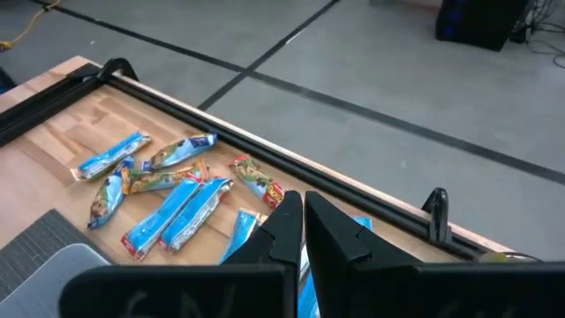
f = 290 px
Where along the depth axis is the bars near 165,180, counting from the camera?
The depth is 42.9 centimeters.
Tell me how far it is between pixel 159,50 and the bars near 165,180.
Just about 244.9 centimeters.
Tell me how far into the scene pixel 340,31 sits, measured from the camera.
It's about 248.9 centimeters away.
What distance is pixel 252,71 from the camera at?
Pixel 252,71 sits about 217.5 centimeters away.
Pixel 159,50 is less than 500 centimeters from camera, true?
Yes.
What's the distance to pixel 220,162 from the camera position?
I'd say 47.1 centimeters.
